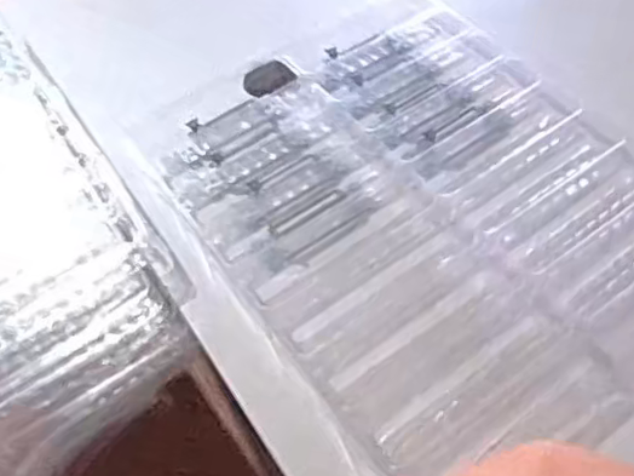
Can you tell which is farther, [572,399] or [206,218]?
[206,218]

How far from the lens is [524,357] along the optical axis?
1.647 feet

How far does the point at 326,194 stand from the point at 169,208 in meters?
0.132

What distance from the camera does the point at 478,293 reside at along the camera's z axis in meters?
0.540

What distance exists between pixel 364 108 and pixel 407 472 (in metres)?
0.350

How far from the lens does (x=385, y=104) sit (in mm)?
687

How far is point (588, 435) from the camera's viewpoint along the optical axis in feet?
1.512

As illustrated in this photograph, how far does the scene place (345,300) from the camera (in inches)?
22.41

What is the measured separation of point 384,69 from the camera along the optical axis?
71.5 cm

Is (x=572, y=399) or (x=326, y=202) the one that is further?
(x=326, y=202)

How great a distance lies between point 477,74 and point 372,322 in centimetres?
28.5

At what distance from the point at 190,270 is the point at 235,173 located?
100 mm

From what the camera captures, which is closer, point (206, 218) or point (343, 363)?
point (343, 363)

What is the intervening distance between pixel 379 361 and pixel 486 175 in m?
0.190

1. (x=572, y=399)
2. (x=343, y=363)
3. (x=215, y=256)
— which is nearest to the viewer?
(x=572, y=399)

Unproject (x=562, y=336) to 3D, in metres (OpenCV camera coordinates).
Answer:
(0.178, 0.072, 0.505)

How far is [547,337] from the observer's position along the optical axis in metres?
0.508

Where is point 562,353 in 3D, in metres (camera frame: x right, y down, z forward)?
(0.175, 0.083, 0.499)

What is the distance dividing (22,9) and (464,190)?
538 mm

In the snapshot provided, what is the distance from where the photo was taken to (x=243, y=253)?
2.017 feet

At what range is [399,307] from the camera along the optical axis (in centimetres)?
55.3

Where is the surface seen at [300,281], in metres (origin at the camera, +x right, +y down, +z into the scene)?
(-0.010, 0.035, 0.590)

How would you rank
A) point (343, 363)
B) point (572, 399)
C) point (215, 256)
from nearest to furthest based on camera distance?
1. point (572, 399)
2. point (343, 363)
3. point (215, 256)
